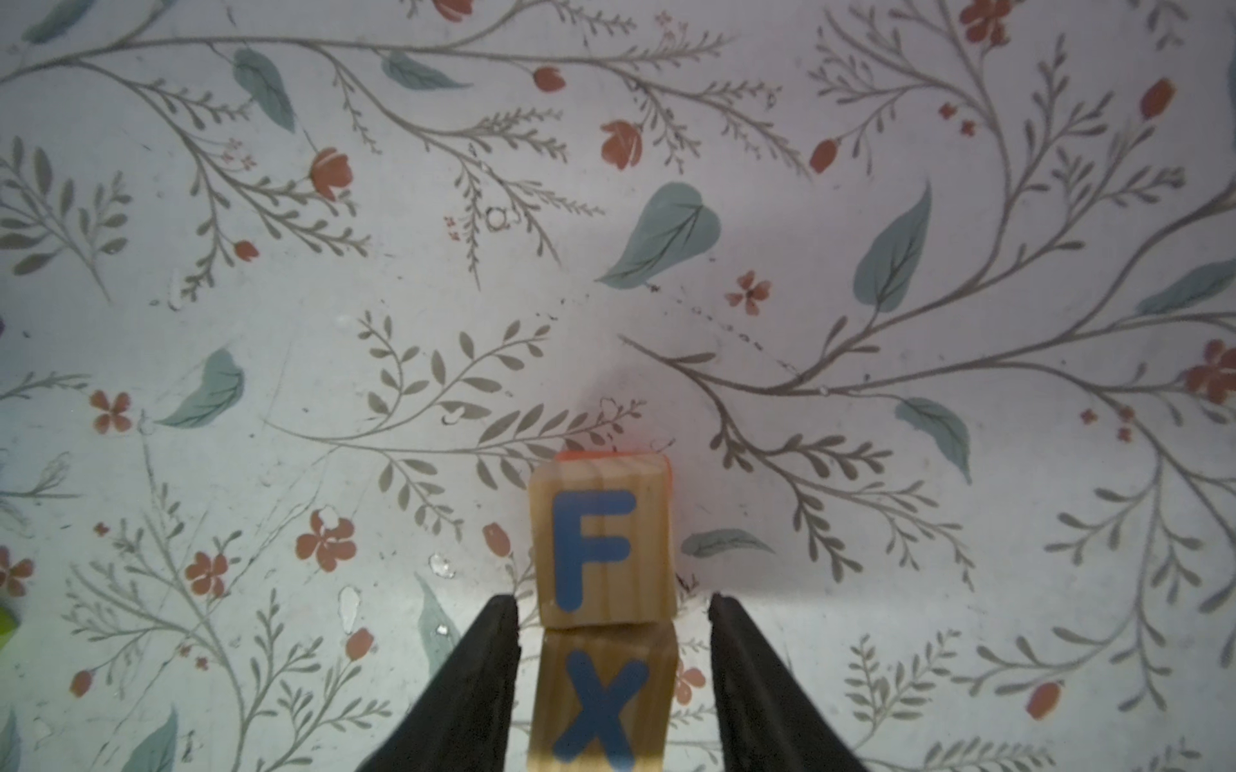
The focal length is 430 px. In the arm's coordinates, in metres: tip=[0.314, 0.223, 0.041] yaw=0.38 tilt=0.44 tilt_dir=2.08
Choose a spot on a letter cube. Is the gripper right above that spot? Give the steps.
Letter cube: pixel (602, 547)
Where the gripper would land: (609, 621)
Error right in the image ≈ -0.001 m
Error up in the image ≈ 0.017 m
Image right, in the arm's axes = (cos(yaw), sin(yaw)) = (cos(0.38), sin(0.38)) = (0.929, 0.371)
Image up, in the arm's axes = (-sin(yaw), cos(yaw)) = (-0.371, 0.929)
Move = error right × image right + error up × image up = -0.001 × (0.929, 0.371) + 0.017 × (-0.371, 0.929) = (-0.007, 0.015) m
Goal = tip + move = (0.314, 0.223) + (-0.007, 0.015) = (0.307, 0.238) m
Distance to move = √((-0.007)² + 0.015²) = 0.017 m
Lined up (within 0.02 m)? 0.017 < 0.02, so yes
